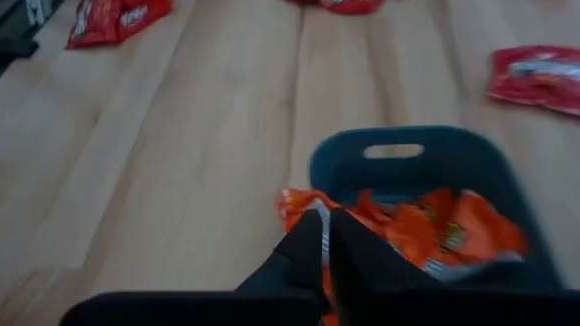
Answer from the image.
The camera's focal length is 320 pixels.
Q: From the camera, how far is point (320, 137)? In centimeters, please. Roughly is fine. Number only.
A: 26
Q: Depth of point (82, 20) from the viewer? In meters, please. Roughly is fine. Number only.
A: 0.37
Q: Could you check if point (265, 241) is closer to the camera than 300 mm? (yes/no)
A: yes
